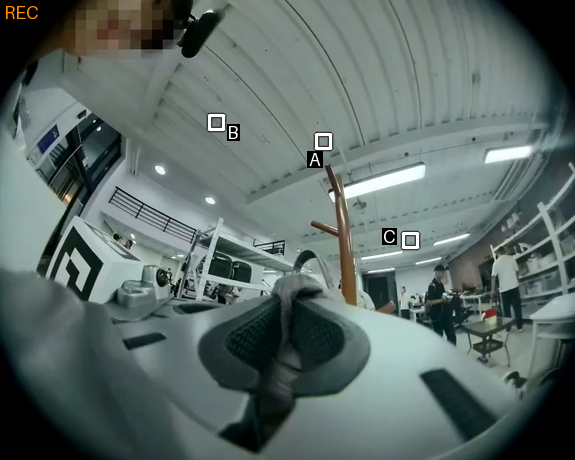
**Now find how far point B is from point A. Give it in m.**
Point A and point B sit about 1.23 meters from each other.

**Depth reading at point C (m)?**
As far as I can tell, point C is 3.09 meters from the camera.

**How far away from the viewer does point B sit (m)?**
In camera coordinates, point B has a depth of 1.17 meters.

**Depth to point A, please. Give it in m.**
The z-distance from the camera to point A is 1.34 meters.

